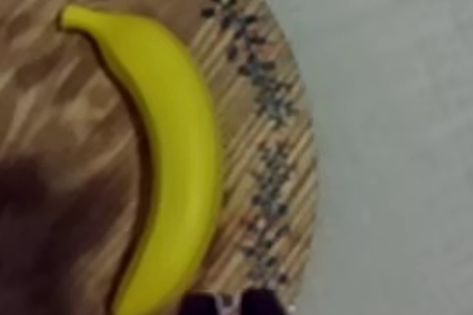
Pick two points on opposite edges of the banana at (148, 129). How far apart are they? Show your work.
True size ≈ 14.0 cm
Edge pixels: (128, 15), (179, 297)
Size in pixels = √((179 - 128)² + (297 - 15)²) = 287 px
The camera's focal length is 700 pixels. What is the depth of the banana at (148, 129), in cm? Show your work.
Distance = focal length × true size / size in pixels = 700 × 14.0 / 287 = 34.1 cm
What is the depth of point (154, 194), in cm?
33.2
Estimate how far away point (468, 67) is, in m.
0.389
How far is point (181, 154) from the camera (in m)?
0.330
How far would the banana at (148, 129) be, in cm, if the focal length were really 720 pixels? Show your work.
Distance = focal length × true size / size in pixels = 720 × 14.0 / 287 = 35.1 cm
